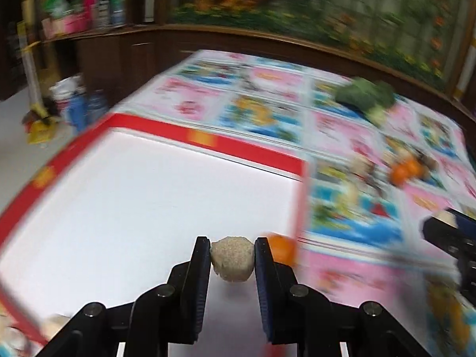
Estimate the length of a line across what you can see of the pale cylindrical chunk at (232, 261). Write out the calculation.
Actual size ≈ 2.2 cm
Edges: (232, 236), (232, 281)
Size in the image = 281 - 236 = 45 px
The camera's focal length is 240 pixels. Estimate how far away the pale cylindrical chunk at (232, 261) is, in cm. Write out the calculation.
Distance from the camera = focal length · actual size / size in the image = 240 · 2.2 / 45 = 11.7 cm
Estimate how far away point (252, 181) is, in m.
0.253
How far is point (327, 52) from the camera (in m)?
0.995
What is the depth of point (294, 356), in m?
0.134
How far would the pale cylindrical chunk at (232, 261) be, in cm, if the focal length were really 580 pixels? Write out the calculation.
Distance from the camera = focal length · actual size / size in the image = 580 · 2.2 / 45 = 28.4 cm
